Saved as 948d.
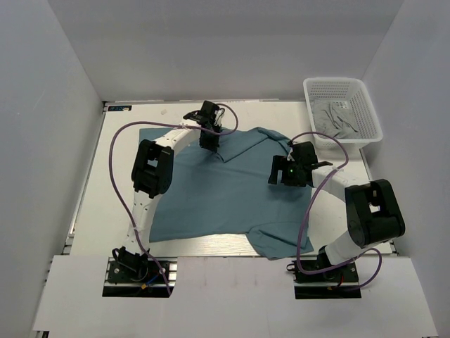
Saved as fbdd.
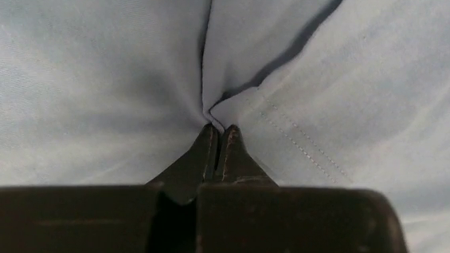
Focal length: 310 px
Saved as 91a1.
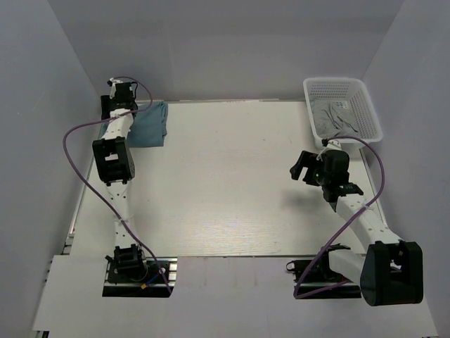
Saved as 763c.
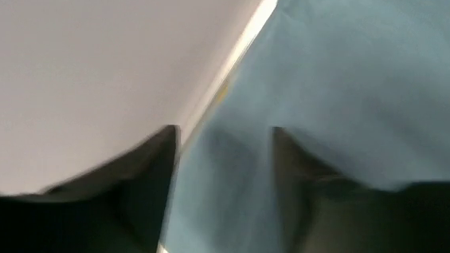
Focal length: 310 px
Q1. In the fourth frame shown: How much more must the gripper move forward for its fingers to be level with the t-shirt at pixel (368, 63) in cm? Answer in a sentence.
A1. Along where the gripper points, the separation between its tips and the t-shirt at pixel (368, 63) is 4.5 cm.

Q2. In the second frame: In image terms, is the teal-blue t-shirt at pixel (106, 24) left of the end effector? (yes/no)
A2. yes

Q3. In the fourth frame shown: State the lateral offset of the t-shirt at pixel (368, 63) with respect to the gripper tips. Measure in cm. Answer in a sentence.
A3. Measured left/right from the fingertips, the t-shirt at pixel (368, 63) sits 8.0 cm to the right.

